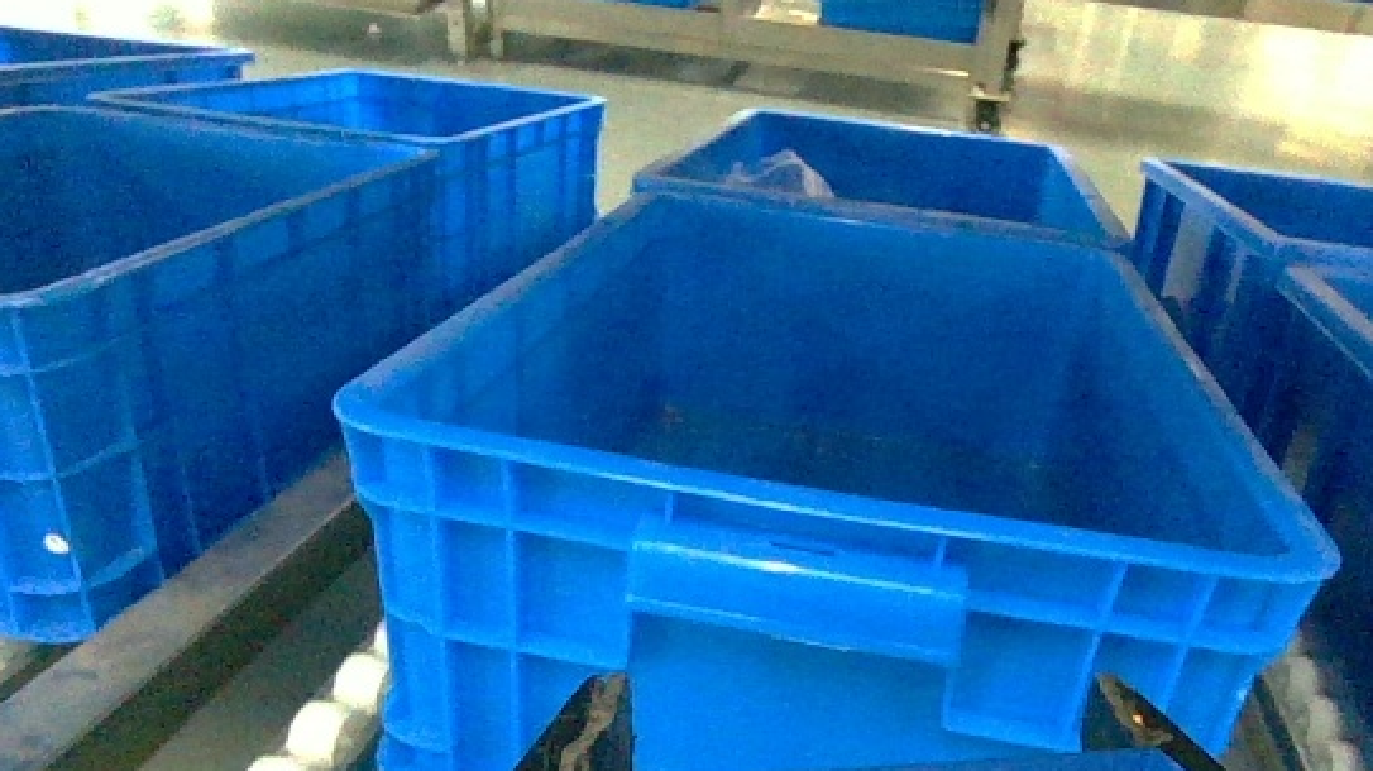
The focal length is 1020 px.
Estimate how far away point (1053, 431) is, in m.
0.70
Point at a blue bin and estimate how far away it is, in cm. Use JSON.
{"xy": [592, 471], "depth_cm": 30.5}
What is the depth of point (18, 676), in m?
0.45
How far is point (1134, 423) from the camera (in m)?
0.52
